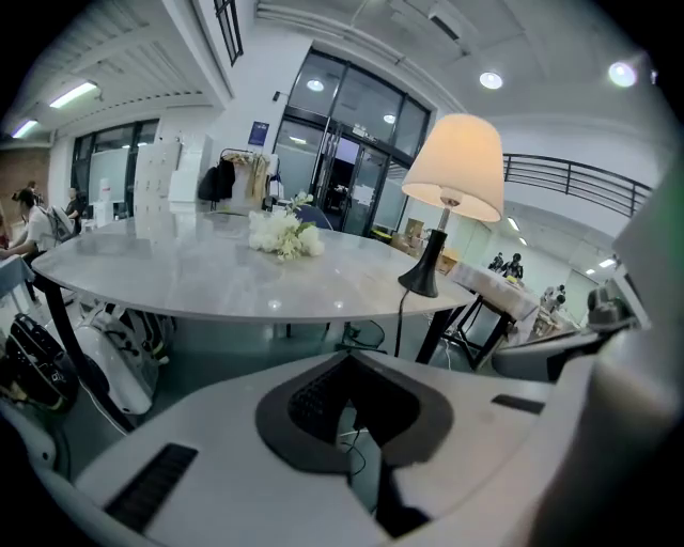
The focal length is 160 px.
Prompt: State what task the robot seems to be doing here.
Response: No clear task is visible, as the gripper seems to be empty and facing a table with a lamp and white flowers.

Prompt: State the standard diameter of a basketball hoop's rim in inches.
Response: A standard basketball hoop's rim is 18 inches in diameter.

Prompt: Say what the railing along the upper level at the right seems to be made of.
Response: The railing seems to be made of dark metal.

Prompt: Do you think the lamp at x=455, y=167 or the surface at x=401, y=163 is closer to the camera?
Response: the lamp at x=455, y=167

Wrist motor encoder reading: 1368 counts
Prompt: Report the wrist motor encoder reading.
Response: The wrist motor encoder reads 1368 counts.

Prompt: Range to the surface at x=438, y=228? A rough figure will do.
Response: around 30 centimetres

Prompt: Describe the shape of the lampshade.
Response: A cone with its top cut off

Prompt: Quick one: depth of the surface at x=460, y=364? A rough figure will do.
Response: around 111 centimetres

